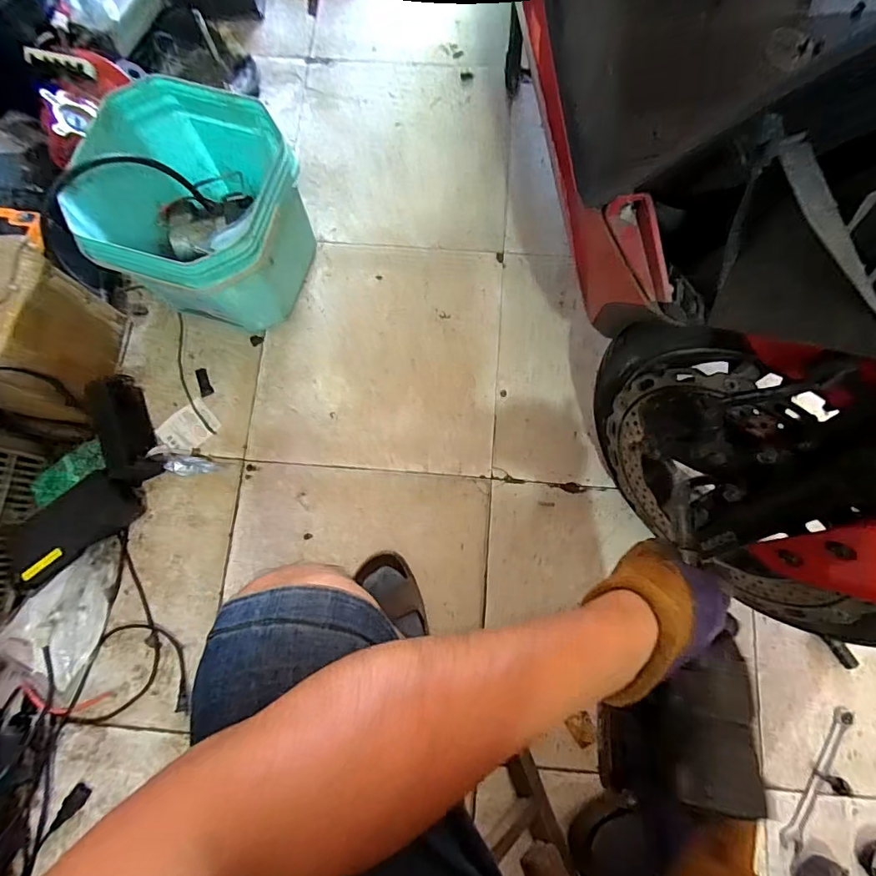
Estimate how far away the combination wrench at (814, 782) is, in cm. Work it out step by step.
Edge pixels: (851, 711), (788, 850)
Real size across the line of sight ≈ 21.2 cm
Size in pixels = √((851 − 788)² + (850 − 711)²) = 153 px
Focal length ≈ 480 px
Depth = focal length × real size ÷ size in pixels = 480 × 21.2 ÷ 153 = 66.5 cm
